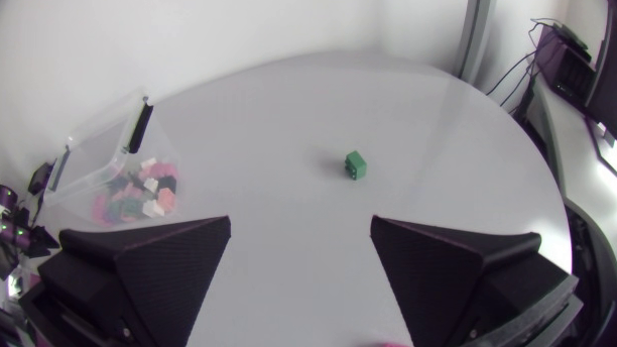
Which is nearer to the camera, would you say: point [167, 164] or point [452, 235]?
Point [452, 235].

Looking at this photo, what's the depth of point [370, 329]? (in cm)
About 23.9 centimeters.

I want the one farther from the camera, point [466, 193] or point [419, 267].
Point [466, 193].

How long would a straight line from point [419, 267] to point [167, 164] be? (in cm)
About 44.3 centimeters.

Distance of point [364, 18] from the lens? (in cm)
About 54.1 centimeters.

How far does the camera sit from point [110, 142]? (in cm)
About 35.4 centimeters.

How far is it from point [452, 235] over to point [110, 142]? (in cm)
About 56.1 centimeters.

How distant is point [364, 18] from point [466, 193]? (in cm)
About 54.0 centimeters.

